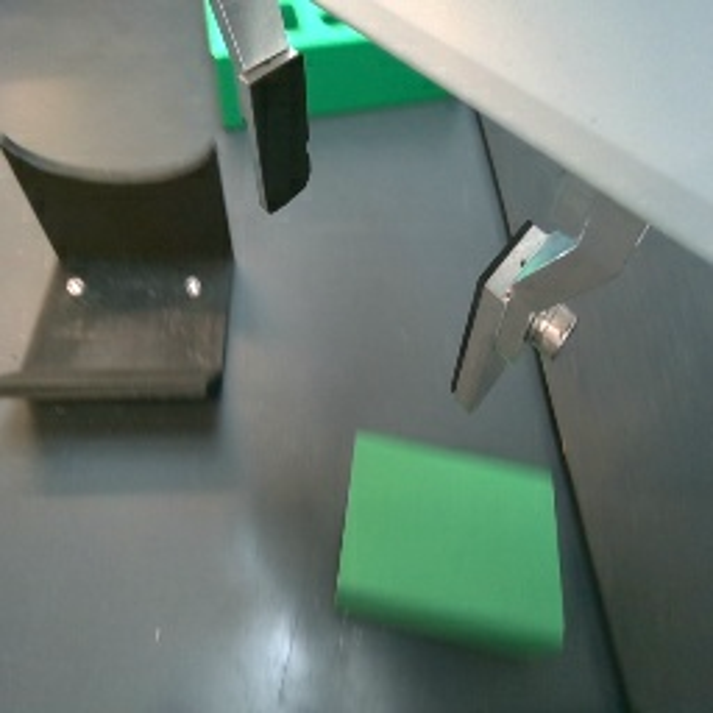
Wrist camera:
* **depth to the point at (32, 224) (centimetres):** 31.6
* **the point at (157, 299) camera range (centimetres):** 28.5
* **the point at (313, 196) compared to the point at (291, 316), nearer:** point at (291, 316)
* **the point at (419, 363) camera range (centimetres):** 28.5
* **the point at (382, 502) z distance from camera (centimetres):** 20.7
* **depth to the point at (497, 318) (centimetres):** 11.1
